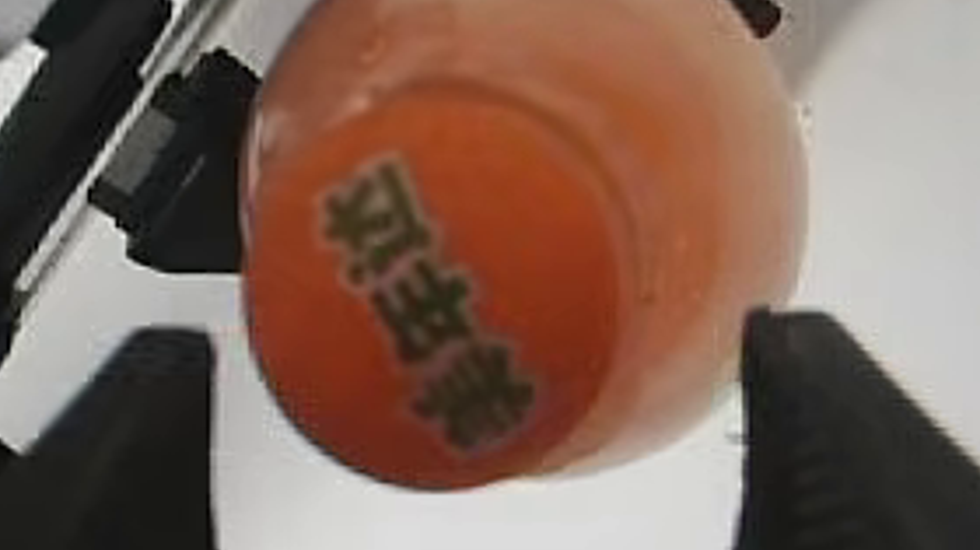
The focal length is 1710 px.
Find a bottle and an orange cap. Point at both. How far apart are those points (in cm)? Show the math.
Bottle: at (530, 159), depth ≈ 12.4 cm
Orange cap: at (435, 246), depth ≈ 12.4 cm
Difference across the image ≈ 0.9 cm
Depth difference = 12.4 − 12.4 = 0.0 cm
Distance = √(difference across the image² + depth difference²) = √(0.9² + 0.0²) = 0.9 cm
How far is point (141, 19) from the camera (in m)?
0.243
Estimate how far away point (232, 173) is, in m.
0.254
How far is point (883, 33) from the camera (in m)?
0.357
